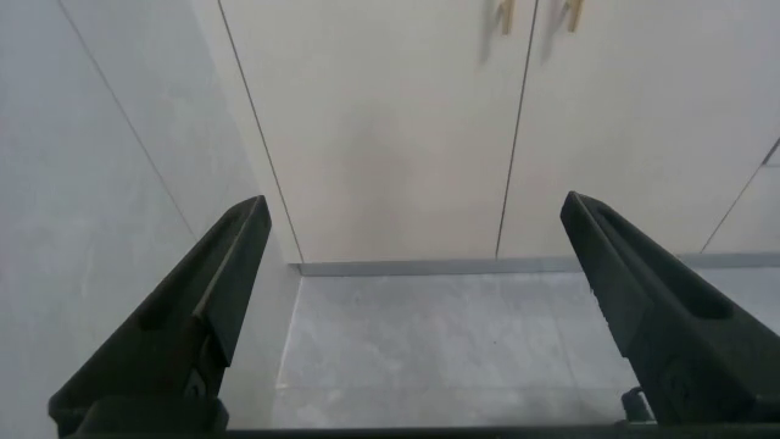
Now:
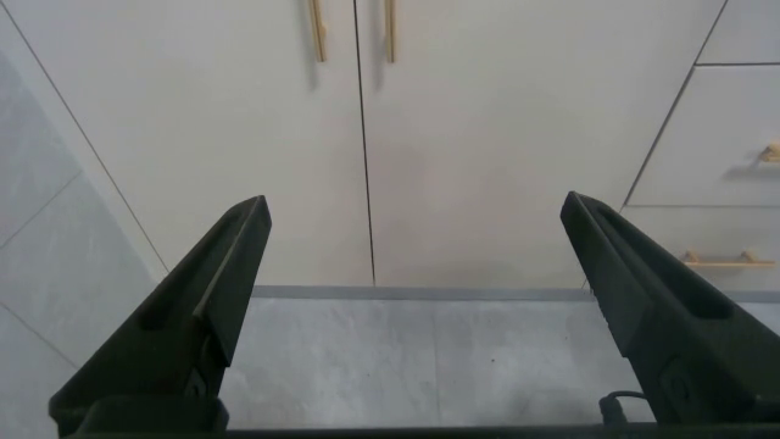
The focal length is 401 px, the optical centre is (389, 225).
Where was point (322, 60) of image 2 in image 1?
[503, 33]
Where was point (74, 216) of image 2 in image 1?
[244, 197]
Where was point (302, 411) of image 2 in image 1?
[440, 377]
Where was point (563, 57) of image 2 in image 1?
[726, 16]
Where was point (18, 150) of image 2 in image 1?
[214, 133]
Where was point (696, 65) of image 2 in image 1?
out of view
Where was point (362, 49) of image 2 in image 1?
[539, 20]
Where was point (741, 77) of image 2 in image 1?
out of view
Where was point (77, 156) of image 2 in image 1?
[244, 141]
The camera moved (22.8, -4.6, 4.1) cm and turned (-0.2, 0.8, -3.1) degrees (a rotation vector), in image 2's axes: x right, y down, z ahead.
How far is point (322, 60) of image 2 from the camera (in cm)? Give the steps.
Same point in image 1: (503, 33)
Lens distortion: small
Without the rotation = (503, 33) rotated by (0.2, -0.8, 3.1) degrees = (507, 38)
Parallax in x = 507 − 322 = 185 px
Pixels from centre = 507 − 389 = 118 px
Depth = (focal length × move right − pixels from centre × move ahead) / parallax = (401 × 22.8 − 118 × 4.1) / 185 = (9142.8 − 483.8) / 185 = 8659 / 185 = 46.8 cm
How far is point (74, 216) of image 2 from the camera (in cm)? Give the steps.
Same point in image 1: (244, 197)
Lens distortion: small
Without the rotation = (244, 197) rotated by (0.2, -0.8, 3.1) degrees = (239, 187)
Parallax in x = 239 − 74 = 165 px
Pixels from centre = 239 − 389 = -150 px
Depth = (focal length × move right − pixels from centre × move ahead) / parallax = (401 × 22.8 − (-150) × 4.1) / 165 = (9142.8 − (-615)) / 165 = 9757.8 / 165 = 59.1 cm
